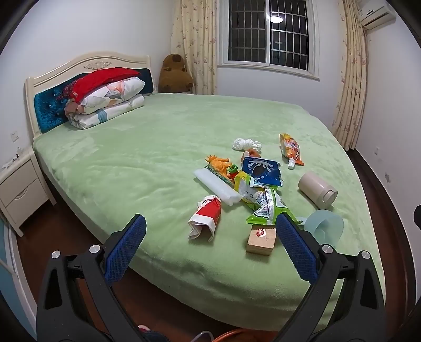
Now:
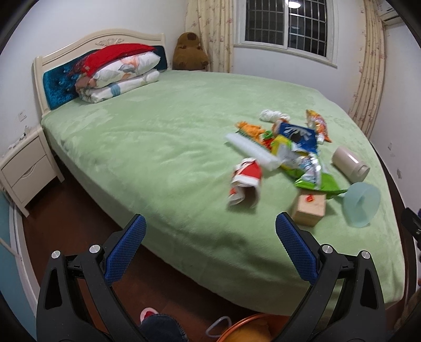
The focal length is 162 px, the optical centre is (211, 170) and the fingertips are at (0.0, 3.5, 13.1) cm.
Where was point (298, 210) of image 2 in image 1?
[248, 244]
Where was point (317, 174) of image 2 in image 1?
[270, 209]
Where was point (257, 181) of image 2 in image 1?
[212, 218]
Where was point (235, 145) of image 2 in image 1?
[201, 181]
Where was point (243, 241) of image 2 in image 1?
[202, 269]
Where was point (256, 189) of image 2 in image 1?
[210, 227]
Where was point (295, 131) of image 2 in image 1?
[258, 164]
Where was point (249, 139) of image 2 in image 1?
[216, 174]
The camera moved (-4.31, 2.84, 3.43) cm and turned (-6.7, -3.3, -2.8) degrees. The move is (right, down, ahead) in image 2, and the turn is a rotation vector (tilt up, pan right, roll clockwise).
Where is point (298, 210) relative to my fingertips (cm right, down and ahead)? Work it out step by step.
Same point in image 1: (248, 244)
Lens distortion: too large to triangulate
Depth ~ 15.7 cm
Right of the camera ~ 9.6 cm
Down from the camera ~ 4.4 cm
Offset = (right, down, depth) - fingertips = (9.6, 4.4, 15.7) - (0.0, 3.5, 13.1) = (9.6, 0.9, 2.6) cm
Between the fingers? no
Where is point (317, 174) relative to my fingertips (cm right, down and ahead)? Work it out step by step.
Same point in image 1: (270, 209)
Lens distortion: too large to triangulate
Depth ~ 17.2 cm
Right of the camera ~ 13.3 cm
Down from the camera ~ 0.5 cm
Offset = (right, down, depth) - fingertips = (13.3, 0.5, 17.2) - (0.0, 3.5, 13.1) = (13.3, -3.0, 4.1) cm
Between the fingers? no
